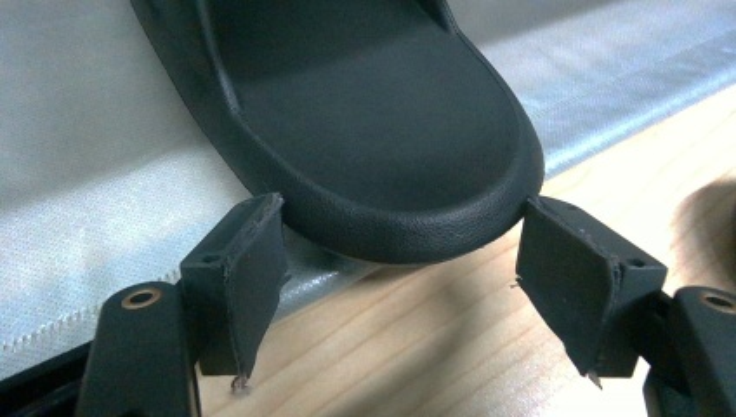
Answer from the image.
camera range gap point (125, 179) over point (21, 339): 3 cm
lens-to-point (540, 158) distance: 12 cm
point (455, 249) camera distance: 10 cm
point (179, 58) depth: 13 cm
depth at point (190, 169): 14 cm
